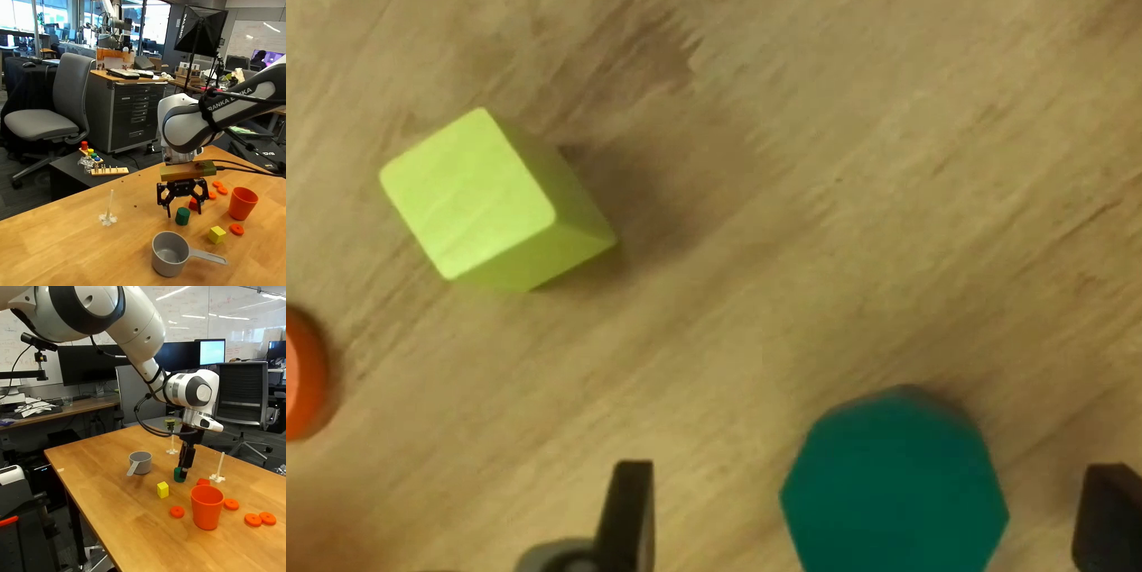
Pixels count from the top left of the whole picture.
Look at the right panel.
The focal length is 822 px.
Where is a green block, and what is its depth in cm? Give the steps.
Position in the image: (894, 508)
Opposite edges: (791, 539), (993, 471)
Apparent span = √((993 − 791)² + (539 − 471)²) = 213 px
Physical span ≈ 3.7 cm
Distance from the camera = focal length × physical span ÷ apparent span = 822 × 3.7 ÷ 213 = 14.3 cm
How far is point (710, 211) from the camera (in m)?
0.187
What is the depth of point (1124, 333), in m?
0.167
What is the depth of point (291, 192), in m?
0.216
